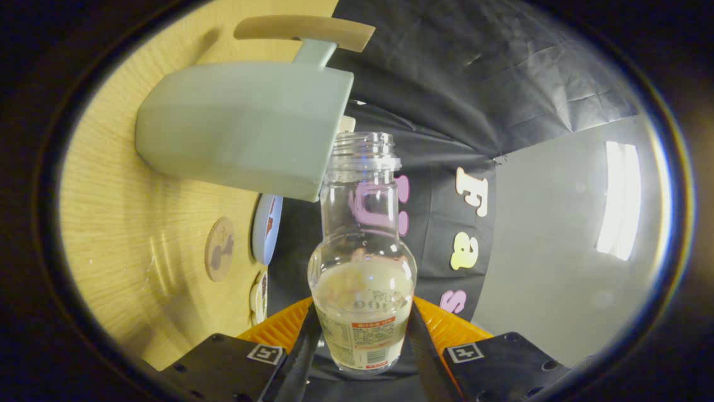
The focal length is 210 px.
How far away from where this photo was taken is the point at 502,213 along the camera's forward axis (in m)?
1.323

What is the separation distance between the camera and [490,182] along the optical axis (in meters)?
1.392

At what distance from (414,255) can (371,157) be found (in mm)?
1007

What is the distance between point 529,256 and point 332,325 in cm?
155.3

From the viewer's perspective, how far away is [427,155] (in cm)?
119.1

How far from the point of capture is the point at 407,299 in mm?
96

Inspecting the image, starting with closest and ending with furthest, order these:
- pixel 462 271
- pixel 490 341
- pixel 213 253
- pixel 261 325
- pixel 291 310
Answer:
pixel 490 341, pixel 261 325, pixel 291 310, pixel 213 253, pixel 462 271

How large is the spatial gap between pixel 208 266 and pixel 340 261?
0.571ft

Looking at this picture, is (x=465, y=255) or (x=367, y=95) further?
(x=465, y=255)

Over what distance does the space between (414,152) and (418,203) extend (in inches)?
14.00

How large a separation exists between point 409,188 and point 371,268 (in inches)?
40.44

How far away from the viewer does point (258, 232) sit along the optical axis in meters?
0.339

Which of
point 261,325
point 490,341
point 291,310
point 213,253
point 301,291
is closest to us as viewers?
point 490,341

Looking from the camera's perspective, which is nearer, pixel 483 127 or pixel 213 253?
pixel 213 253

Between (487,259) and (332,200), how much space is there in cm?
156.5

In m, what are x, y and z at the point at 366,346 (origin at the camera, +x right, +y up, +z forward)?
(0.004, -0.095, 0.091)

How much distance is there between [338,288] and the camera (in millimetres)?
91

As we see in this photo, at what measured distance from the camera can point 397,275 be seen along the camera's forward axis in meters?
0.094

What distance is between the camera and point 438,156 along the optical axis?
1.225 metres

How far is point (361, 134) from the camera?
0.090 m

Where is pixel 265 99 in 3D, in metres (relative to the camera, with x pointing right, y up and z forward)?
(-0.037, 0.047, 0.068)

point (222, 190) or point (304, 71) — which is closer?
point (304, 71)

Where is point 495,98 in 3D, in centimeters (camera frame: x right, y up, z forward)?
(71.4, 64.9, 78.1)
